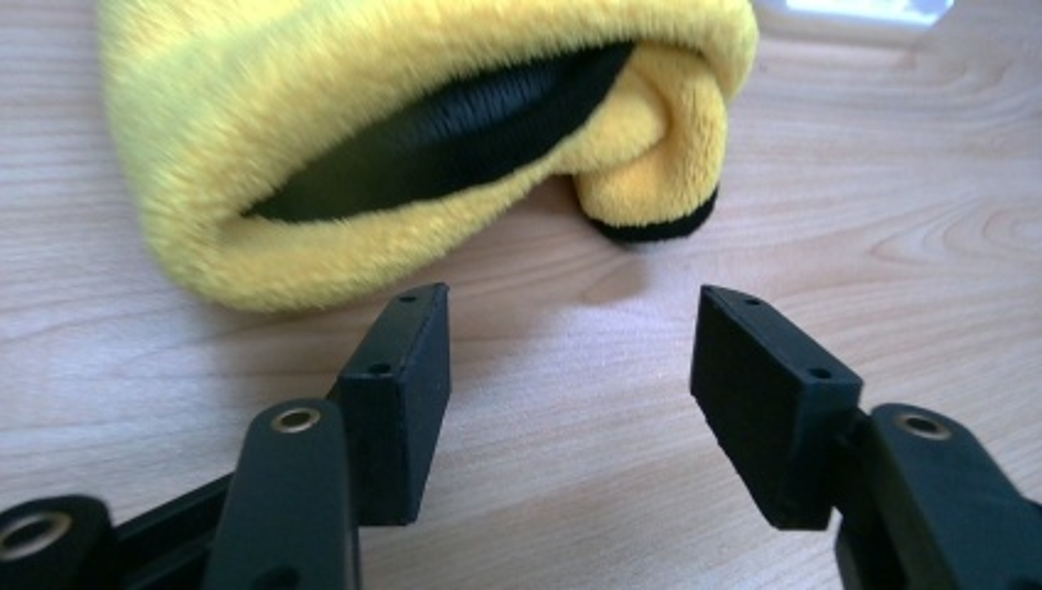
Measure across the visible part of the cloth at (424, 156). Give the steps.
True span ~ 13.3 cm
Edge pixels: (121, 156), (723, 156)
Apparent span = 723 - 121 = 602 px
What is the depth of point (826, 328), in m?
0.18
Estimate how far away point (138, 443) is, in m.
0.10
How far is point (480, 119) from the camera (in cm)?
10.0
